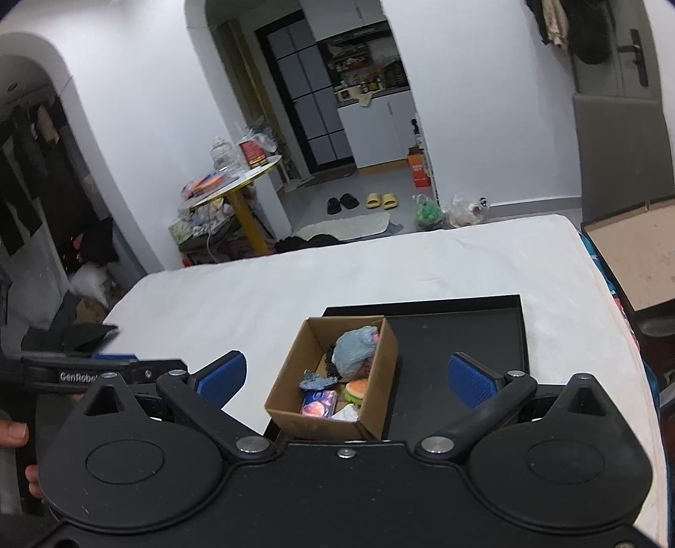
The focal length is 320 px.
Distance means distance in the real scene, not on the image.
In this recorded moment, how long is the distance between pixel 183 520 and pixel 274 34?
11.357 feet

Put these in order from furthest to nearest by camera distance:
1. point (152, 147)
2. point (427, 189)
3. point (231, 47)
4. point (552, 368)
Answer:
point (231, 47) > point (427, 189) > point (152, 147) > point (552, 368)

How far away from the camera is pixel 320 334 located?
1.717 ft

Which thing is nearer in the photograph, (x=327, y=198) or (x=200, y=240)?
(x=200, y=240)

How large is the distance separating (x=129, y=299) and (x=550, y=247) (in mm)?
1511

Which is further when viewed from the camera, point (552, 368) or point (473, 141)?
point (473, 141)

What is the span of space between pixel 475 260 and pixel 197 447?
0.67 meters

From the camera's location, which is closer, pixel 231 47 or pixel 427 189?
pixel 427 189

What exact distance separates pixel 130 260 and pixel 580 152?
229.9 centimetres

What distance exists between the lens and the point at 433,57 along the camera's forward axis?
3.693 ft

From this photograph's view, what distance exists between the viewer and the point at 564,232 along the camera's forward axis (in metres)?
0.59

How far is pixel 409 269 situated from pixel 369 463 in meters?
0.66

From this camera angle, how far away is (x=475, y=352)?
45.0cm

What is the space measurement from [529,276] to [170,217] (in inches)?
69.65

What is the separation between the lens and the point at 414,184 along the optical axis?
7.129ft

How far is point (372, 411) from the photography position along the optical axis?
0.37 metres

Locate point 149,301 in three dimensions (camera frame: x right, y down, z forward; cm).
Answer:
(-75.2, 9.5, 105.6)

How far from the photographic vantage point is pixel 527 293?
50.4 centimetres

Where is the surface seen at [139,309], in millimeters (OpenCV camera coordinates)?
(-791, 126, 1037)

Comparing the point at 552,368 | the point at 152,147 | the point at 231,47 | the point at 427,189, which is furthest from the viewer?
the point at 231,47

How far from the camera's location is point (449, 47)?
1069 millimetres

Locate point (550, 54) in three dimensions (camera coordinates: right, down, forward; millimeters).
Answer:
(940, -1012, 918)

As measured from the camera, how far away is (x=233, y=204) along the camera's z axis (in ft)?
4.36
